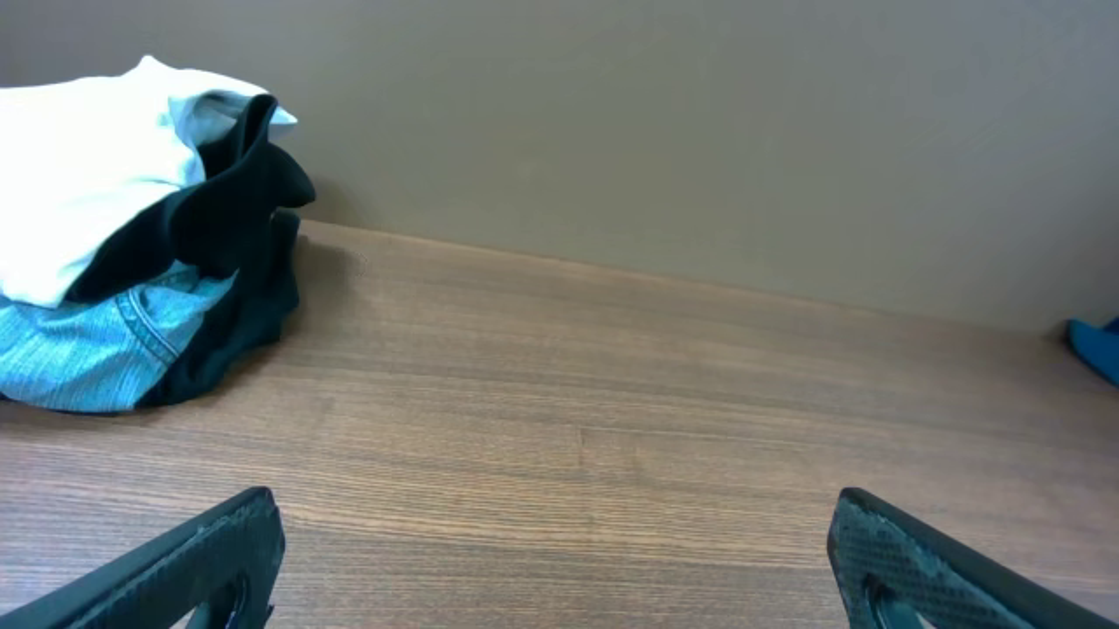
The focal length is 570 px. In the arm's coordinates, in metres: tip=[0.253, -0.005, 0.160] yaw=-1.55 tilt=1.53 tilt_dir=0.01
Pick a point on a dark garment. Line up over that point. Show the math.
Dark garment: pixel (200, 228)
Going straight down, the gripper lands: below the picture
Error right in the picture ≈ -0.214 m
Error up in the picture ≈ 0.273 m
Picture right, in the arm's axes = (cos(yaw), sin(yaw)) = (cos(-1.55), sin(-1.55)) = (0.021, -1.000)
Picture up, in the arm's axes = (-sin(yaw), cos(yaw)) = (1.000, 0.021)
Move = error right · picture right + error up · picture up = -0.214 · (0.021, -1.000) + 0.273 · (1.000, 0.021) = (0.269, 0.220) m
Goal = tip + move = (0.253, -0.005) + (0.269, 0.220) = (0.522, 0.215) m
Distance to move = √(0.269² + 0.220²) = 0.348 m
Lined up to begin with (within 0.02 m)? 0.348 ≥ 0.02, so no
